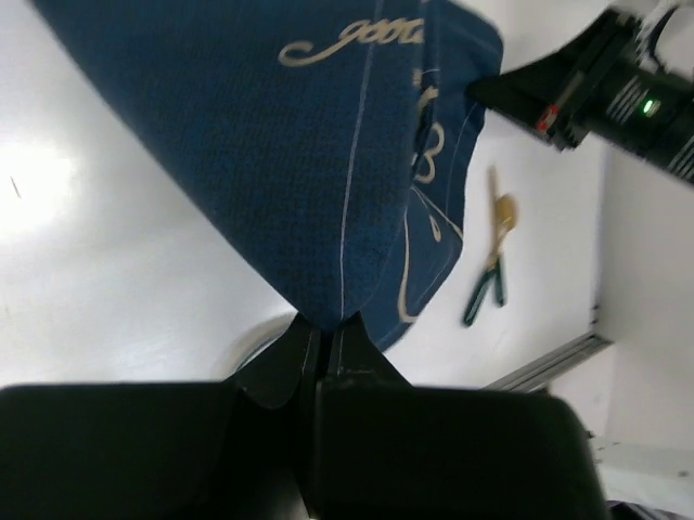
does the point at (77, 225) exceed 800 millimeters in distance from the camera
no
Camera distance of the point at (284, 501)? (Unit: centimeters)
I'd say 7 centimeters.
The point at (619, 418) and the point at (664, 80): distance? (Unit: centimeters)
They're about 74 centimeters apart.
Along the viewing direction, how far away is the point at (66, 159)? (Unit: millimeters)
315 millimeters from the camera.
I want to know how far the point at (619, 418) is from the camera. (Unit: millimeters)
It's roughly 815 millimeters from the lens.
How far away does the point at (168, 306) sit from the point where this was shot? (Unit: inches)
Looks like 15 inches.
